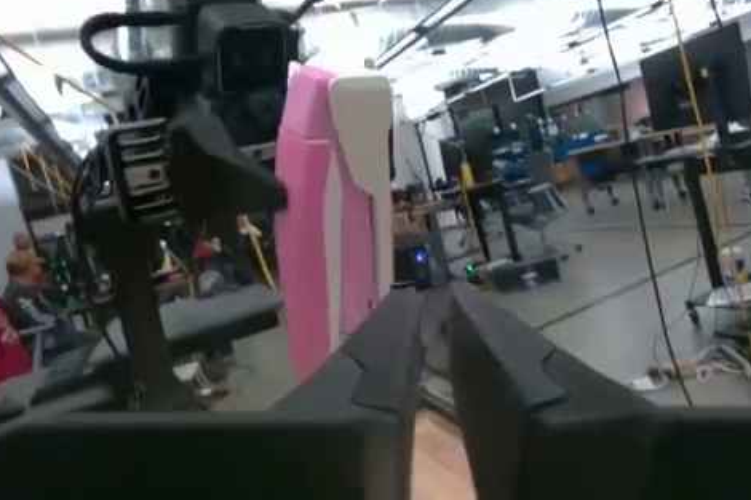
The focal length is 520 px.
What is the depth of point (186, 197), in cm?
28.7
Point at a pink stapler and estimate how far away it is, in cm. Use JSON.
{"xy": [334, 222], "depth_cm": 25.0}
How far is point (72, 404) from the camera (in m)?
1.09
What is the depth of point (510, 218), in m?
4.98
